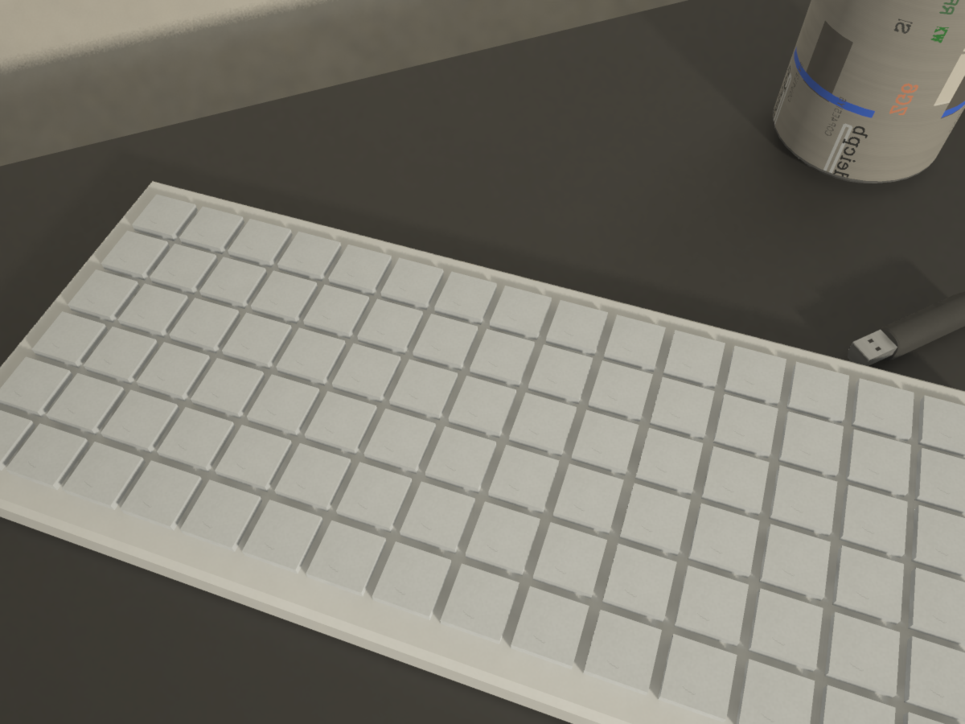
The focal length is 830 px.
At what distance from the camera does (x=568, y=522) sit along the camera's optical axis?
0.230 meters

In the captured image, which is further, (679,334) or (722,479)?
(679,334)

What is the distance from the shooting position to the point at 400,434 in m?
0.243

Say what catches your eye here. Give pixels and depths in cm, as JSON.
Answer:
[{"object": "keyboard", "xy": [497, 475], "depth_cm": 23.5}]

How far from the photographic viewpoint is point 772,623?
211 mm

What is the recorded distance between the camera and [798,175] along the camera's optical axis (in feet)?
1.078

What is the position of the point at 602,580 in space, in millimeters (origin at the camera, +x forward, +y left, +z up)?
(221, -32, -58)

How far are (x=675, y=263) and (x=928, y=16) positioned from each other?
0.361 ft

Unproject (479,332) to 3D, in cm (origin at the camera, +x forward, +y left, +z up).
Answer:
(26.8, 0.1, 0.9)

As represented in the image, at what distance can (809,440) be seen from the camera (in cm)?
24.1

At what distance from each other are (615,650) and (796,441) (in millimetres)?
83

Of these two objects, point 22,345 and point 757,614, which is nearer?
point 757,614

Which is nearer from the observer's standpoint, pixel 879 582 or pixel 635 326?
pixel 879 582

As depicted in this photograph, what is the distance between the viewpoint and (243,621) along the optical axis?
0.751ft

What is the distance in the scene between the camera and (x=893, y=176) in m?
0.318

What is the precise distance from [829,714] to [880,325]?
0.465 feet

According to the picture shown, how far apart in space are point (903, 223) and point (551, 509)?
18.7 centimetres

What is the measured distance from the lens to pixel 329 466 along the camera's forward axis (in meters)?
0.237
